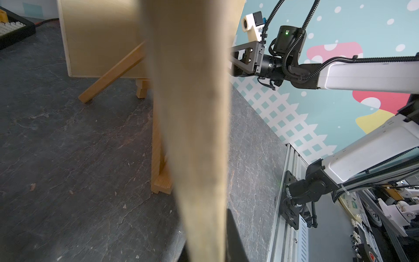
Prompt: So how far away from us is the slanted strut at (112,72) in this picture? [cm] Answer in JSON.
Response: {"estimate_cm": 22.0}

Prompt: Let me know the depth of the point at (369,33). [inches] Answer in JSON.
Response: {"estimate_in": 18.4}

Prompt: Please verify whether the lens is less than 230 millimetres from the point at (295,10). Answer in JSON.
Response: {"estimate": false}

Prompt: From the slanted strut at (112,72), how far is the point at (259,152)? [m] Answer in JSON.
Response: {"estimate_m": 0.459}

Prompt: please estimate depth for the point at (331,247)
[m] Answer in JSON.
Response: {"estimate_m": 0.463}

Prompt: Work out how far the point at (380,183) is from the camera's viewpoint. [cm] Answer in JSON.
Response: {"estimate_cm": 30.6}

